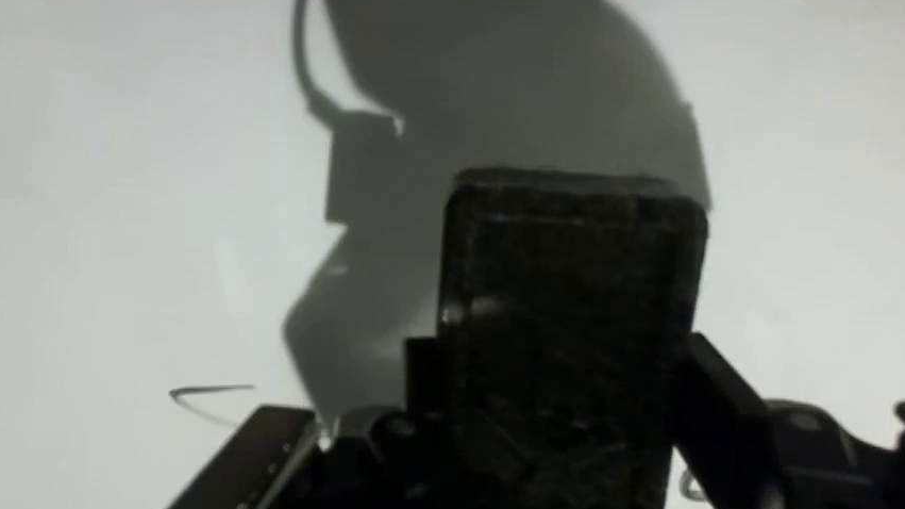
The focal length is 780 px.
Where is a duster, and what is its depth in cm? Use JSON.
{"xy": [572, 283], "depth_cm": 15.9}
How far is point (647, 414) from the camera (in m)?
0.160
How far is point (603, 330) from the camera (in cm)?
16.0
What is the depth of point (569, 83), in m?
0.429
